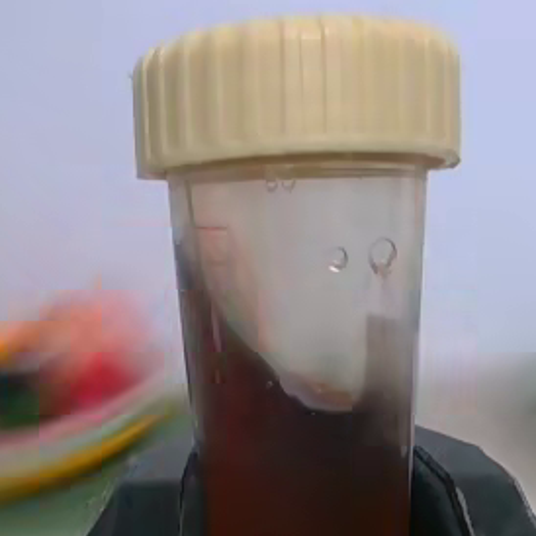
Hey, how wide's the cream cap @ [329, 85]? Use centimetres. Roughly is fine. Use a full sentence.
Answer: For the cream cap @ [329, 85], the width is 1 cm.
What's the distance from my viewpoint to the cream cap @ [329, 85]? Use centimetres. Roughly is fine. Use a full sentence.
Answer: The depth of the cream cap @ [329, 85] is 7 cm.
